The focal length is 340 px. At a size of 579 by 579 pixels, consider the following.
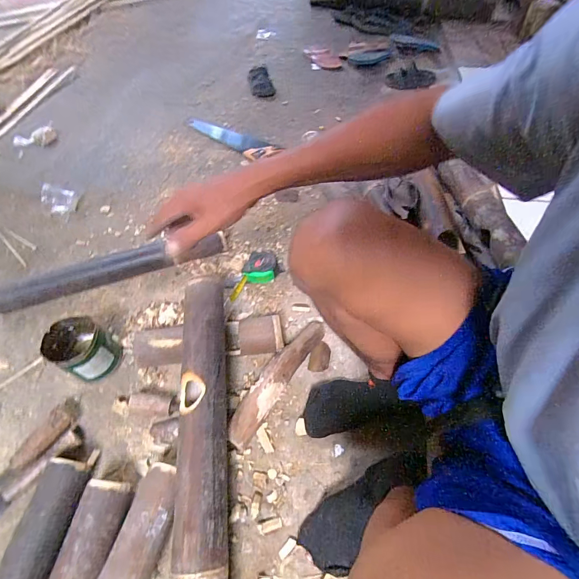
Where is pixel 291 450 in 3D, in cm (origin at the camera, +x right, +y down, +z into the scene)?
(0.4, 30.6, 63.9)

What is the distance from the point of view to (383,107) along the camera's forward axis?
1283mm

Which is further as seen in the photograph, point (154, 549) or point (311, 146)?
point (311, 146)

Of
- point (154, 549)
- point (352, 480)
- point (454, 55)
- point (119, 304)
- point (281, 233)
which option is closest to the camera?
point (154, 549)

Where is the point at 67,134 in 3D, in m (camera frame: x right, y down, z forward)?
(-0.741, -0.516, 1.126)

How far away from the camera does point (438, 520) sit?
301 mm

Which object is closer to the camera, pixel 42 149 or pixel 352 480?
pixel 352 480

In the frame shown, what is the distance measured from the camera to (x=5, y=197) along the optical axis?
100.4 cm

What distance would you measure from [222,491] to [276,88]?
1320mm

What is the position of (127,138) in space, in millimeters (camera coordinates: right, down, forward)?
(-553, -517, 1152)

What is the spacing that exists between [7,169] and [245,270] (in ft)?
2.971

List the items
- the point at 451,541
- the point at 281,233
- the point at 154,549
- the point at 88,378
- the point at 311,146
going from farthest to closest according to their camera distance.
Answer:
the point at 311,146 → the point at 281,233 → the point at 88,378 → the point at 154,549 → the point at 451,541

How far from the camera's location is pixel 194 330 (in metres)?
0.613

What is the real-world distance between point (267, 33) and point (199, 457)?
1.767 meters

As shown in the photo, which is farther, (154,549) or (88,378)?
(88,378)

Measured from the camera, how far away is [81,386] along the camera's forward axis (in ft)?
2.248

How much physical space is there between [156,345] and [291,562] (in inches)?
17.59

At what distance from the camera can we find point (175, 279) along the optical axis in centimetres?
83.6

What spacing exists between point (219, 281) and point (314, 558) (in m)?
0.511

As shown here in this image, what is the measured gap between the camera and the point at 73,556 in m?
0.482

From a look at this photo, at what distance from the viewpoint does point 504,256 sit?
75.2cm

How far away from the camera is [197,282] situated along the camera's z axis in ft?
2.225

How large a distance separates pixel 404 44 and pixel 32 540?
176.6 cm
